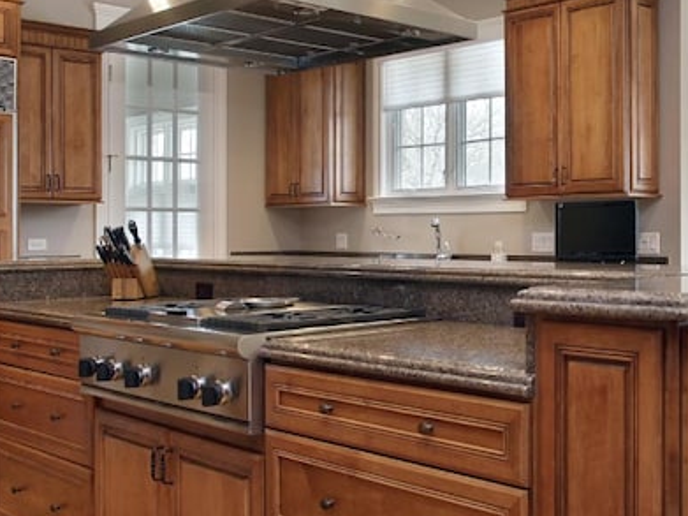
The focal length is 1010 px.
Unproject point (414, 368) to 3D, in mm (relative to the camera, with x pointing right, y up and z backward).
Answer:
(139, -217, -1964)

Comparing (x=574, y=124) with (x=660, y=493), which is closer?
(x=660, y=493)

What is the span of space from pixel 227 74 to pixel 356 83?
0.89m

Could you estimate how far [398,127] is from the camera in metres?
6.87

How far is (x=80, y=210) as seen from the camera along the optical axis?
6382 mm

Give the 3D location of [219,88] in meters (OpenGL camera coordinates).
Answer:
(-0.84, 1.14, -7.06)

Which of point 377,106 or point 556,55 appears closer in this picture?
point 556,55

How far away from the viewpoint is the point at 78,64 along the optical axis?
20.1 ft

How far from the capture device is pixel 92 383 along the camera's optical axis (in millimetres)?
2976

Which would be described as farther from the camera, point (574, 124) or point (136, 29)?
point (574, 124)

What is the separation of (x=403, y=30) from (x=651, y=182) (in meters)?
2.37

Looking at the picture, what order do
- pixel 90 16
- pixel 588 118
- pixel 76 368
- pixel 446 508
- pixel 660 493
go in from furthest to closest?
pixel 90 16
pixel 588 118
pixel 76 368
pixel 446 508
pixel 660 493

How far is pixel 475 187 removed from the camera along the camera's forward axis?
638cm

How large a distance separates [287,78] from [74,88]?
64.3 inches

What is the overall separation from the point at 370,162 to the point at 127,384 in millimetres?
4397

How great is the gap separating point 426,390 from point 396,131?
5.06m

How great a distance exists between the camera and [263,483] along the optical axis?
2346mm

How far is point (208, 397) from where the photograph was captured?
240 cm

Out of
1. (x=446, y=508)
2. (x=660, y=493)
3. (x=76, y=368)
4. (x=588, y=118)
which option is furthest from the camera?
(x=588, y=118)

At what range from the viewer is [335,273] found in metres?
3.08

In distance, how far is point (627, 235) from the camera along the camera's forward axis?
17.6 feet

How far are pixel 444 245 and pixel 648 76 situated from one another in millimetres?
1745

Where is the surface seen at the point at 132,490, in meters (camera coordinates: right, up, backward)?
(-0.59, -0.65, -2.86)
